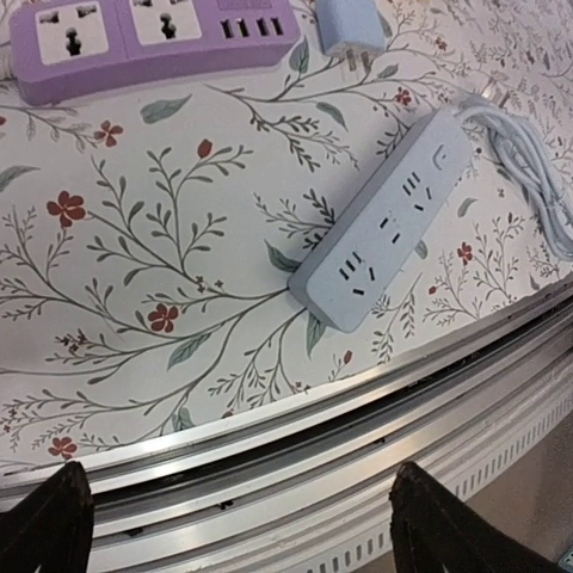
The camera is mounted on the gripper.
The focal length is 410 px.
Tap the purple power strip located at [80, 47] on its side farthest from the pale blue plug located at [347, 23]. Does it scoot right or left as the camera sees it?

Right

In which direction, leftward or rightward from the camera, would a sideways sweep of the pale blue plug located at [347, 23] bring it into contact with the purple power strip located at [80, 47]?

Leftward

